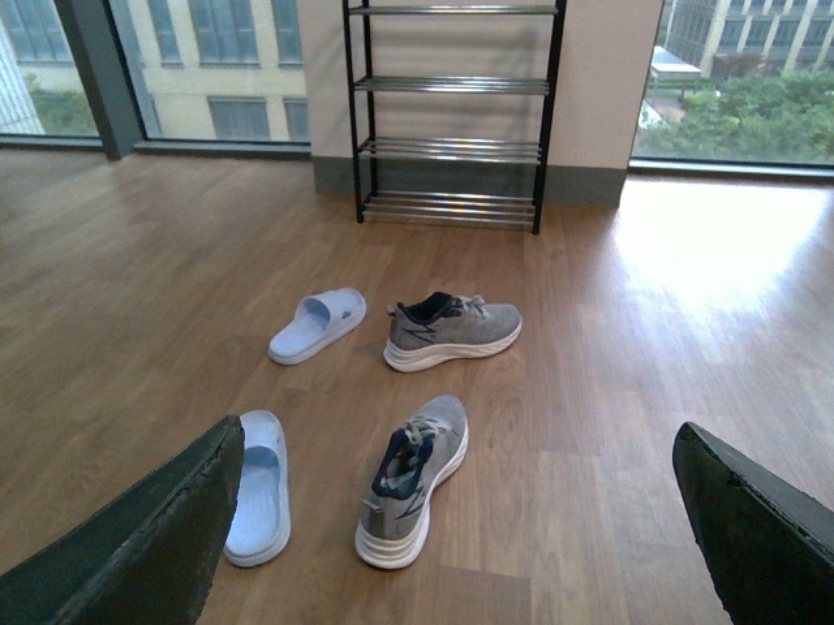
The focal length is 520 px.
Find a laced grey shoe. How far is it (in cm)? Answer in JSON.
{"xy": [426, 449], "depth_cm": 61.9}
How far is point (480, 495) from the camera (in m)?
0.699
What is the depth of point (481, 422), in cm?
81.2
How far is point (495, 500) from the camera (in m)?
0.691
